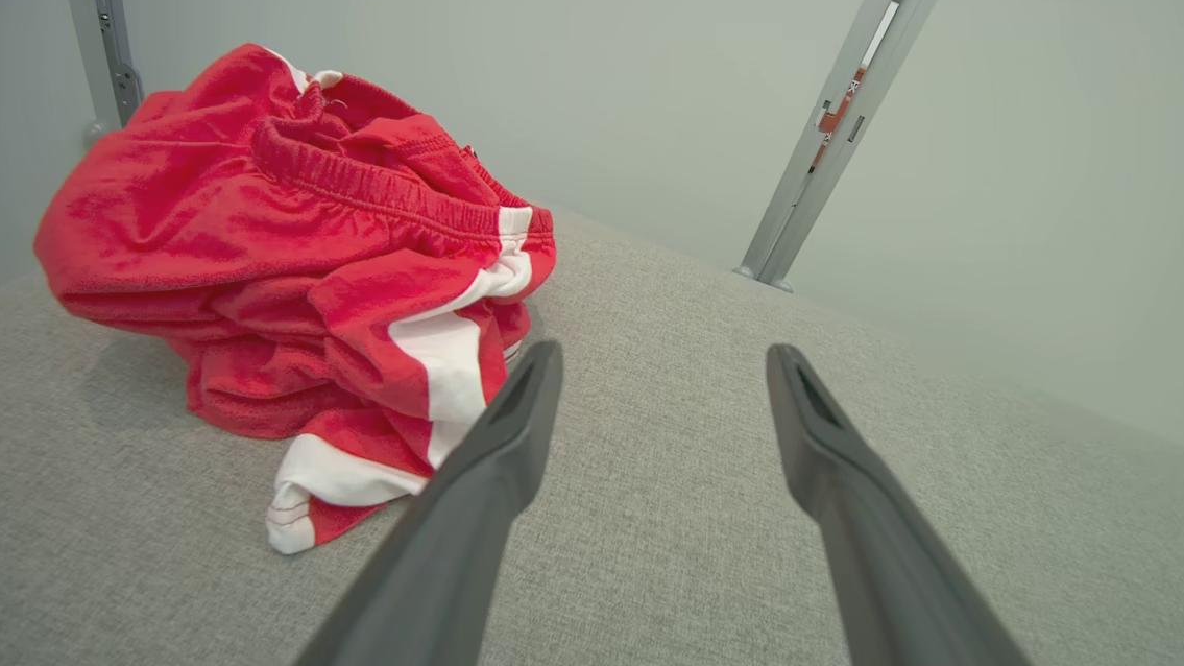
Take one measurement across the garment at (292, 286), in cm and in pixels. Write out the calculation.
Actual size: about 15.6 cm
Endpoints: (187, 378), (456, 144)
Size in the image = sqrt((456 - 187)^2 + (378 - 144)^2) = 357 px
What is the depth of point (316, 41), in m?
0.692
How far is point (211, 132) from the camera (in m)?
0.220
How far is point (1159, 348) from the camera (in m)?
0.801
